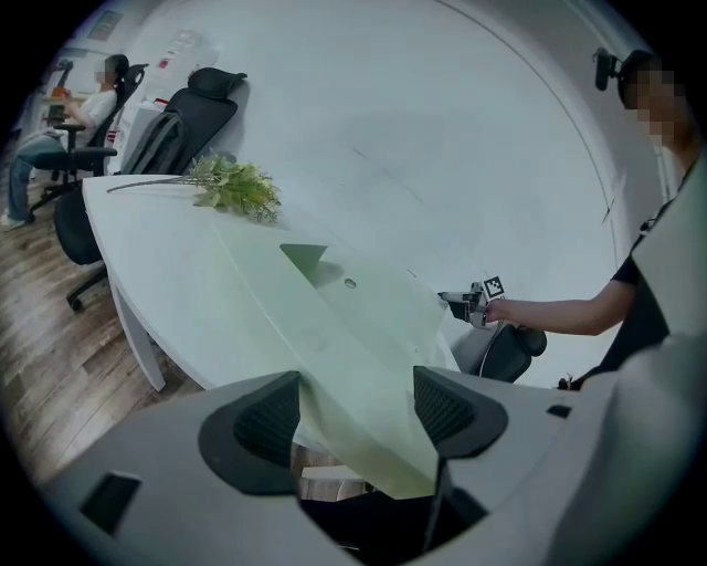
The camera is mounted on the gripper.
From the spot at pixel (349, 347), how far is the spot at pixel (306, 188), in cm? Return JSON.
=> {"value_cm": 65.6}
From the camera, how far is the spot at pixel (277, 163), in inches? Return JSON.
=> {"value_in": 21.6}
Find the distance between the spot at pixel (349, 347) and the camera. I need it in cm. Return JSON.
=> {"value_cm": 11.2}
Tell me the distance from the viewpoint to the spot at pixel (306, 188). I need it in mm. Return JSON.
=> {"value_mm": 582}
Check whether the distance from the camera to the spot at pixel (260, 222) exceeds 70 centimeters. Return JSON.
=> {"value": false}
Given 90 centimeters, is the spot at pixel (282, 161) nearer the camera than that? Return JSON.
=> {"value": true}
